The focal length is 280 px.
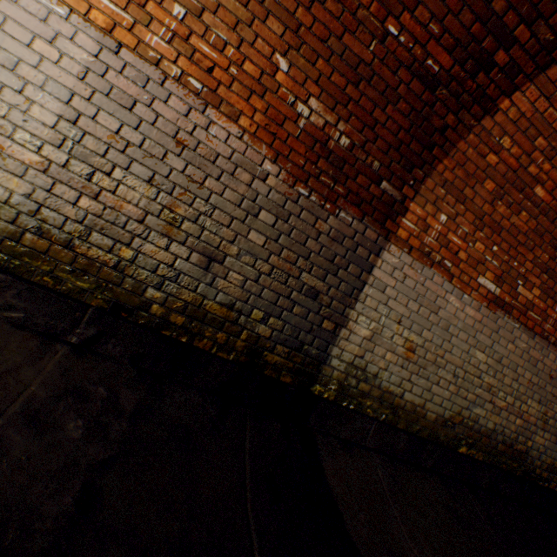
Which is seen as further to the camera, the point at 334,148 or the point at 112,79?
the point at 334,148

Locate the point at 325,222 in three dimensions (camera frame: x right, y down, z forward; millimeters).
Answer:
(405, -489, 2424)

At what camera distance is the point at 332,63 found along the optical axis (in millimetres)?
2273

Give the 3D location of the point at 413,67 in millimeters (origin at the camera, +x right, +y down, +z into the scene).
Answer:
(1157, -1804, 2381)

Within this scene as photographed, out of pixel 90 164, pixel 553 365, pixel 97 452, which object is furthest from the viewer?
pixel 553 365

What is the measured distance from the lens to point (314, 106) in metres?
2.30

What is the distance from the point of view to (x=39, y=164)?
5.78 feet

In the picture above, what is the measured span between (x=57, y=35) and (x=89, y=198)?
1.02 m

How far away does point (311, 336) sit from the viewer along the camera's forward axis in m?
2.44

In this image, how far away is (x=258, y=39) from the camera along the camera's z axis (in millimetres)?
2109

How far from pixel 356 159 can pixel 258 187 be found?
941 millimetres

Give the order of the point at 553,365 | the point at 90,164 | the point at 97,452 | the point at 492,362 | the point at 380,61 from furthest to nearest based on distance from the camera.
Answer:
the point at 553,365, the point at 492,362, the point at 380,61, the point at 90,164, the point at 97,452

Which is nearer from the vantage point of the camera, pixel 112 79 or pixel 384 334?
pixel 112 79

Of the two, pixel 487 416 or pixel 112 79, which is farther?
pixel 487 416

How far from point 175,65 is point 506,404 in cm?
477

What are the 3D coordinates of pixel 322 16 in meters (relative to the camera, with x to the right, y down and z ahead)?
(0.34, -2.04, 2.16)

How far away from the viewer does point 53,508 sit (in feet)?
3.47

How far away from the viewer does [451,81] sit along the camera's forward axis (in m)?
2.46

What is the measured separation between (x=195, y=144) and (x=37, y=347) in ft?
5.37

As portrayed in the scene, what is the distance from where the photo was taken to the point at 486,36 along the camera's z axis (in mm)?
2307

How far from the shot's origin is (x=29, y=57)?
5.64ft

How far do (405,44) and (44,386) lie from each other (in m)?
3.48

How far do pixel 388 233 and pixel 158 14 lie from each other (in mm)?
2438
